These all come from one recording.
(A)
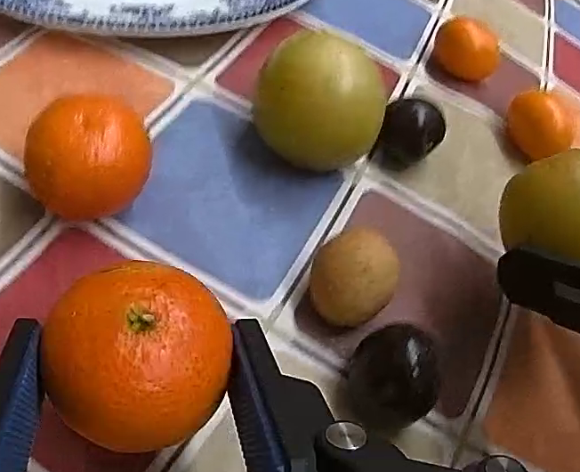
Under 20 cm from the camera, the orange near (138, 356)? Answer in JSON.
{"estimate": true}
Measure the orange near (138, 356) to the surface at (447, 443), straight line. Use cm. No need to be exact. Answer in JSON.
{"estimate_cm": 11}
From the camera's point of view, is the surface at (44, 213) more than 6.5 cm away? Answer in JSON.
{"estimate": true}
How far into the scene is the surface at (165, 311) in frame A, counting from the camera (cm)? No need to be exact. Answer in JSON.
{"estimate_cm": 10}
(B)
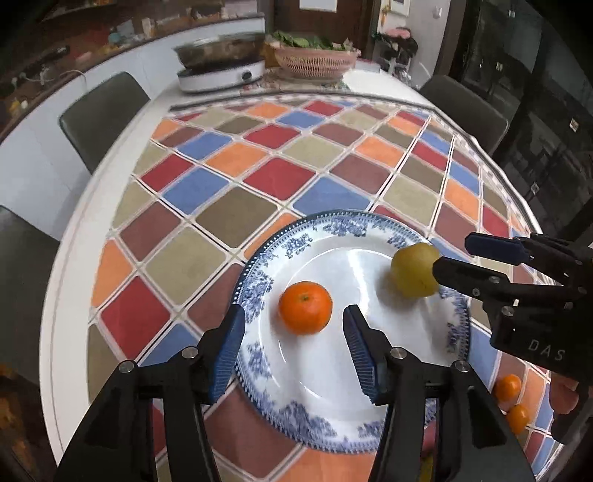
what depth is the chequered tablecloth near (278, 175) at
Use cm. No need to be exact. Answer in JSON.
{"estimate_cm": 27}
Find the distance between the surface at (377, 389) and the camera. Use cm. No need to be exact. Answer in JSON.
{"estimate_cm": 6}
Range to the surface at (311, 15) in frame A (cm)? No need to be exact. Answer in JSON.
{"estimate_cm": 26}
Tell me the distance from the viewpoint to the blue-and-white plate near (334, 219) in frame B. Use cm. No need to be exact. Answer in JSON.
{"estimate_cm": 22}
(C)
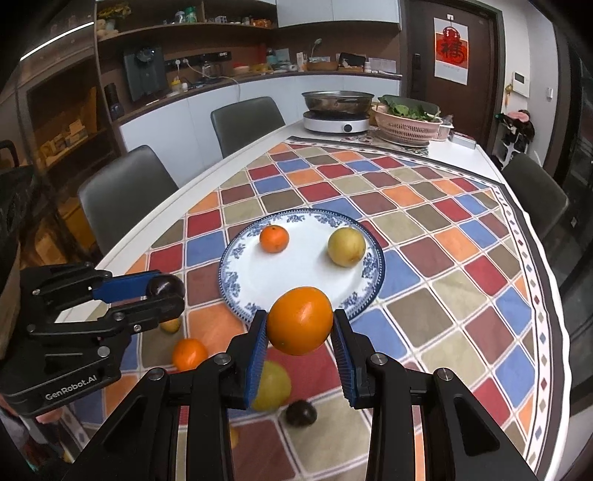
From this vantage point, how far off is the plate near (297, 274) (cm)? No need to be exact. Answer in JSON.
{"estimate_cm": 29}
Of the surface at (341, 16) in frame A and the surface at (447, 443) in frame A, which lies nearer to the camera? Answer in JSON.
{"estimate": "surface at (447, 443) in frame A"}
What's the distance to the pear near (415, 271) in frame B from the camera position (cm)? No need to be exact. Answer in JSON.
{"estimate_cm": 16}
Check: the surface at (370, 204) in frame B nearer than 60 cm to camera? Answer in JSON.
{"estimate": true}
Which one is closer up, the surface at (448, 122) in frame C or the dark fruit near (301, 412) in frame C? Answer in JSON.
{"estimate": "dark fruit near (301, 412) in frame C"}
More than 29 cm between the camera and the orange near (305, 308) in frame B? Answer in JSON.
{"estimate": false}
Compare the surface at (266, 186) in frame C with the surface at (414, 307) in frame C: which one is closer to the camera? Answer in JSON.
{"estimate": "surface at (414, 307) in frame C"}
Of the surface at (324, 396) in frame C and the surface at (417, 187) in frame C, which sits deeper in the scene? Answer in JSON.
{"estimate": "surface at (417, 187) in frame C"}
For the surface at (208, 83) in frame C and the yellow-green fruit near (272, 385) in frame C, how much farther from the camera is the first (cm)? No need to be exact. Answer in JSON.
{"estimate_cm": 94}
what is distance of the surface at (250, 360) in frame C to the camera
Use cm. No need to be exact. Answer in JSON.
{"estimate_cm": 8}
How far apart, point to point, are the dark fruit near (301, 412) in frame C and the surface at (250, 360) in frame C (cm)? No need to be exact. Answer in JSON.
{"estimate_cm": 13}
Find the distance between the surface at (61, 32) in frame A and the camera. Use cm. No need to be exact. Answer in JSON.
{"estimate_cm": 21}
